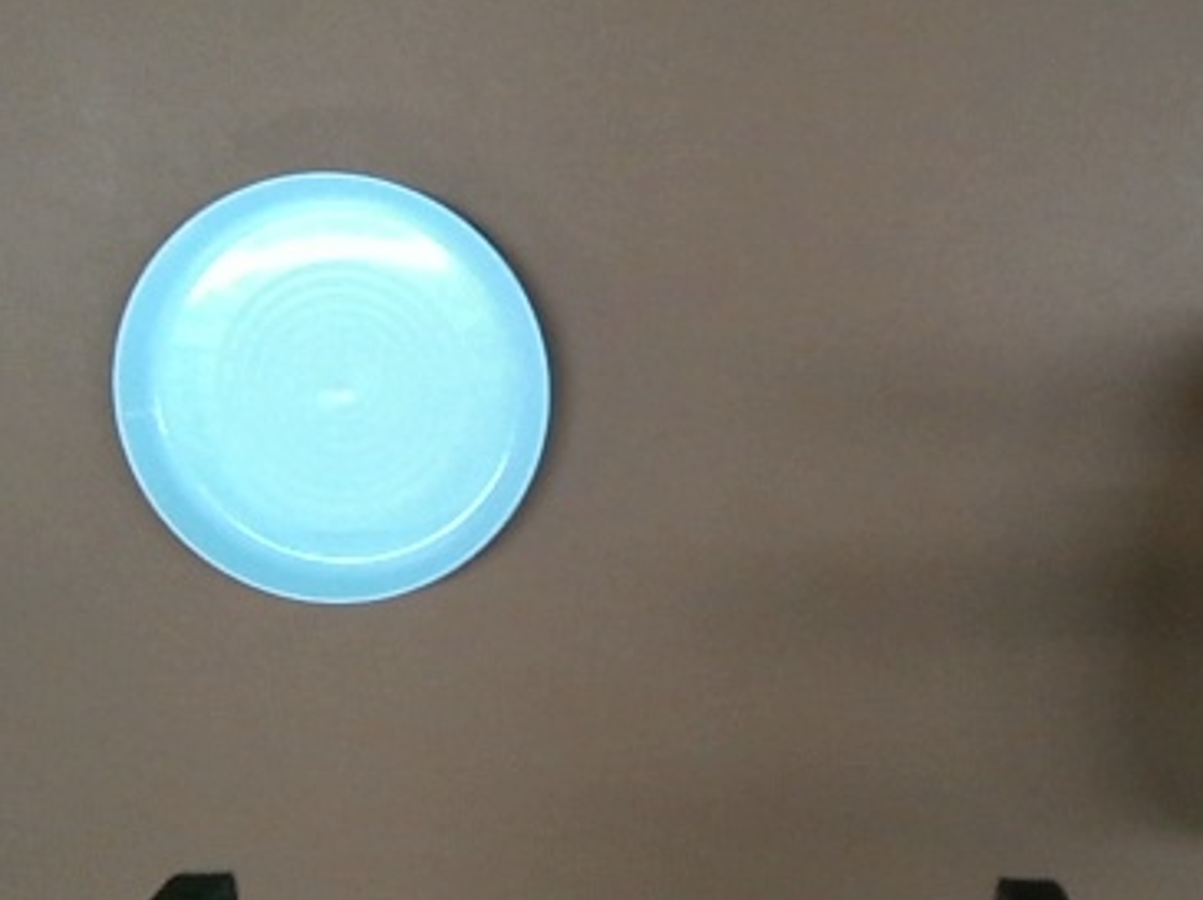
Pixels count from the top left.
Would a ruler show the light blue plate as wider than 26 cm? no
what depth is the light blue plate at Approximately 56.1 cm.
